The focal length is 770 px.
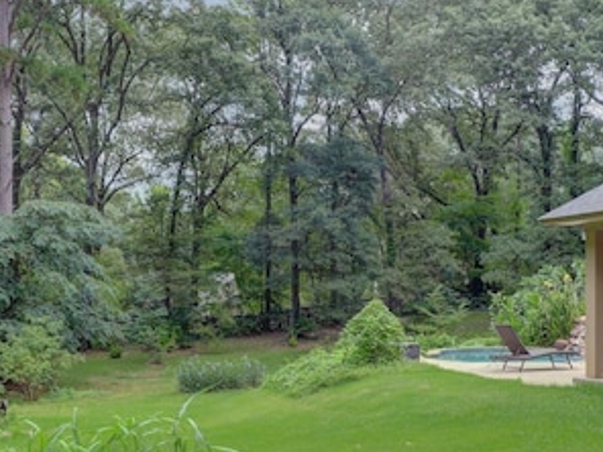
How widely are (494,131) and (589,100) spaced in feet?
10.6

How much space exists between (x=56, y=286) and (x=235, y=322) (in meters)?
9.69

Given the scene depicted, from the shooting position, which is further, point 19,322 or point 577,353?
point 19,322

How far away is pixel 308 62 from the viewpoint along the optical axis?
80.4ft

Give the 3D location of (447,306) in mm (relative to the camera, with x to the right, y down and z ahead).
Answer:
(4372, 2411, 22798)

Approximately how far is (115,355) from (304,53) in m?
10.7

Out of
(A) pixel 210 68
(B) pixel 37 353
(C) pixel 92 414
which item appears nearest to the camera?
(C) pixel 92 414

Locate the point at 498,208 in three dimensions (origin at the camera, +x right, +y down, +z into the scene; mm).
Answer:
(6677, -581, 25794)

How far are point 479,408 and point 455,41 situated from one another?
17691 mm

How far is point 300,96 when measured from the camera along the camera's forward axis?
2533 centimetres

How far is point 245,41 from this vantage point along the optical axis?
2337cm

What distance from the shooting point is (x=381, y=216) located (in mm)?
25865

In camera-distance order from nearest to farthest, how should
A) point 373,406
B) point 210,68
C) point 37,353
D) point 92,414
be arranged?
point 373,406
point 92,414
point 37,353
point 210,68

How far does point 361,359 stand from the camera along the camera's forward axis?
1213 centimetres

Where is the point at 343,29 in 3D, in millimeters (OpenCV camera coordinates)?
(1293, -5949, 23473)

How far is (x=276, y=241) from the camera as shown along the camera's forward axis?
942 inches

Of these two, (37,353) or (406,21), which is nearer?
(37,353)

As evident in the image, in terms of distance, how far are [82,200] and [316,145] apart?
25.7 ft

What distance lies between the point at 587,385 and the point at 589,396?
66cm

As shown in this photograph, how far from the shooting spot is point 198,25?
2294cm

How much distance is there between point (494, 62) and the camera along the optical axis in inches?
923

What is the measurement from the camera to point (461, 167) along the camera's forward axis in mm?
25789

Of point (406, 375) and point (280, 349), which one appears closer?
point (406, 375)
